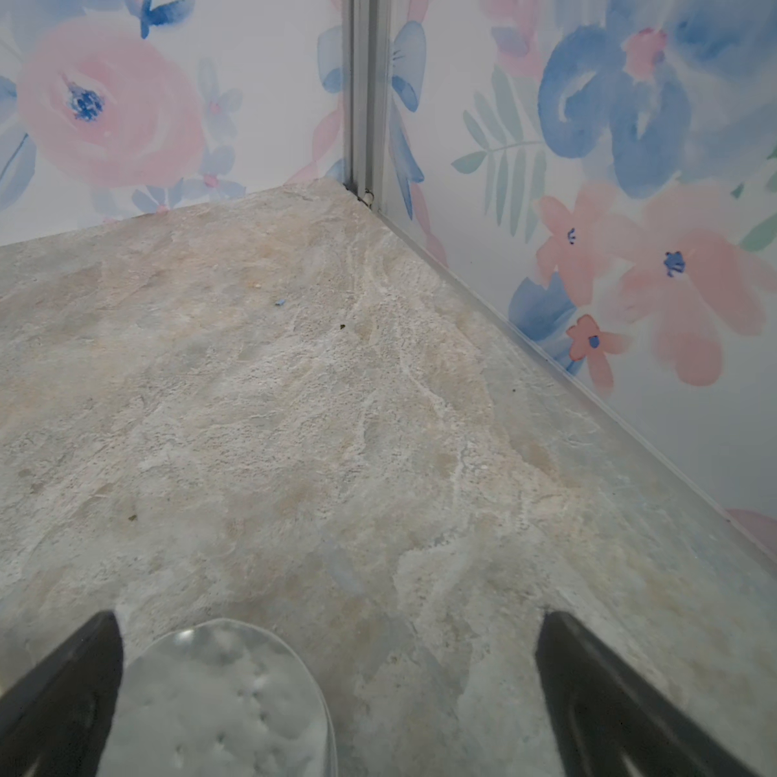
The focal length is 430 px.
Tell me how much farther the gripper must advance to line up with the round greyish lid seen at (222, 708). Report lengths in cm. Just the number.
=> 2.7
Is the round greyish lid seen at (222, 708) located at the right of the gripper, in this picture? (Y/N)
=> N
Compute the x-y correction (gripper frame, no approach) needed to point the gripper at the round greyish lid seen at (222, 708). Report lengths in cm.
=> 4.2 left; 7.5 down
